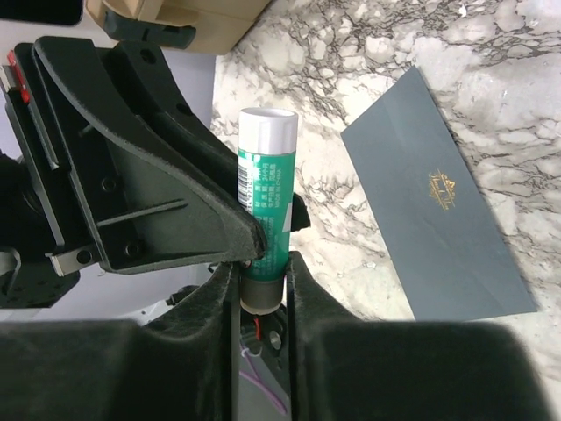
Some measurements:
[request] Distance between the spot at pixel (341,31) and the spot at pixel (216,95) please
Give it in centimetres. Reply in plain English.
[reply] ~33cm
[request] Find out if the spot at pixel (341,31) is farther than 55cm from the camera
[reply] nope
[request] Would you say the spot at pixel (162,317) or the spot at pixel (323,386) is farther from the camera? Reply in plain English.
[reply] the spot at pixel (162,317)
